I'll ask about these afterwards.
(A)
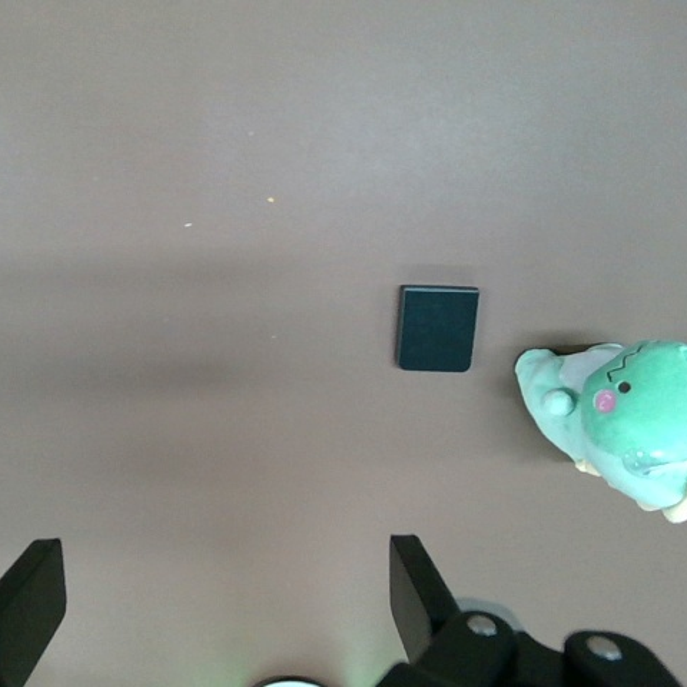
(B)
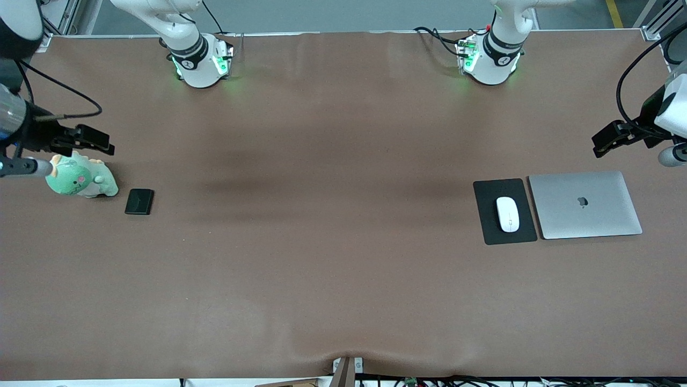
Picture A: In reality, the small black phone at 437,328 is 76 mm wide.
